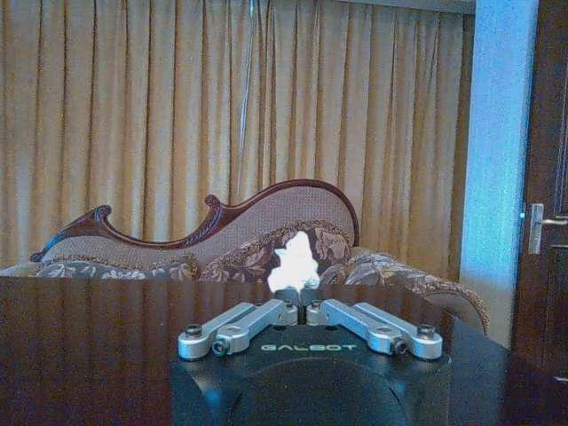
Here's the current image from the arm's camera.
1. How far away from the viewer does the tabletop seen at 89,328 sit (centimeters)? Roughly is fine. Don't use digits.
Forty-six centimetres.
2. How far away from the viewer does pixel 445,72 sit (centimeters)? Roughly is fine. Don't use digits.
Two hundred fifty-three centimetres.
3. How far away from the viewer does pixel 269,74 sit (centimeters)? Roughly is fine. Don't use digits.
Two hundred thirty-nine centimetres.
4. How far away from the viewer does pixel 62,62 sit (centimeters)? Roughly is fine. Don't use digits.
Two hundred twenty-three centimetres.
